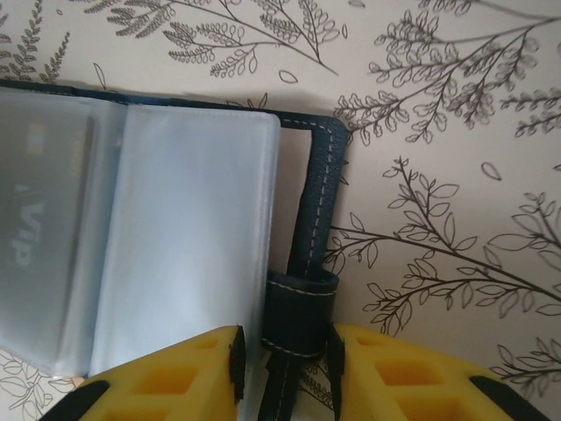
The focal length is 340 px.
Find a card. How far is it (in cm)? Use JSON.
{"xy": [35, 219], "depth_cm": 12.0}
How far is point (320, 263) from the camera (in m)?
0.097
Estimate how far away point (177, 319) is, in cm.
10.1
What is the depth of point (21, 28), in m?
0.140
